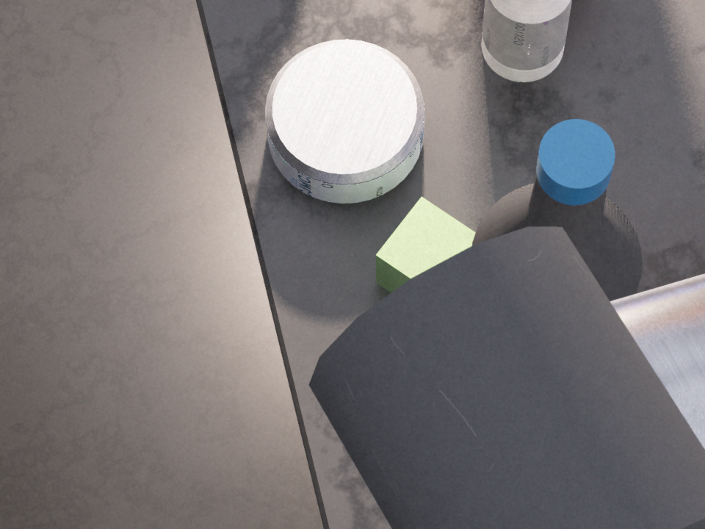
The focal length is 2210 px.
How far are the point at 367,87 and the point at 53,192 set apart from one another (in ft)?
2.52

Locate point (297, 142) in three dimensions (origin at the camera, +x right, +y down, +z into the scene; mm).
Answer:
(-29, -65, 1167)

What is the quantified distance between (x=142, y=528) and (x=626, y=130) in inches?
28.61

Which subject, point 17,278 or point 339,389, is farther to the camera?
point 17,278

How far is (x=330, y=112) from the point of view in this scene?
3.849 feet

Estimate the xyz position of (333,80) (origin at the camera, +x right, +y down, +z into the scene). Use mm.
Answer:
(-10, -98, 1180)

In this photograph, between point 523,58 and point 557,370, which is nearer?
point 557,370

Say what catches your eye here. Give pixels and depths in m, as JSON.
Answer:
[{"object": "can", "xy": [345, 121], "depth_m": 1.171}]

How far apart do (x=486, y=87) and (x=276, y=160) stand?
0.411ft

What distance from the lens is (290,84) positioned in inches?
46.44

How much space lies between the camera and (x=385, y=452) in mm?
690

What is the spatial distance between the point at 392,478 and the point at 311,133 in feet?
1.64

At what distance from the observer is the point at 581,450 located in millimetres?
664

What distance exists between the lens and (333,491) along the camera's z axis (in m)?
1.13

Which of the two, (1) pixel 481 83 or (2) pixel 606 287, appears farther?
(1) pixel 481 83

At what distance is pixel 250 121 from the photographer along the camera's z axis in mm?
1211

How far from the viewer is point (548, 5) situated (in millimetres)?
1139

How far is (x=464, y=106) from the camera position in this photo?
1.21m
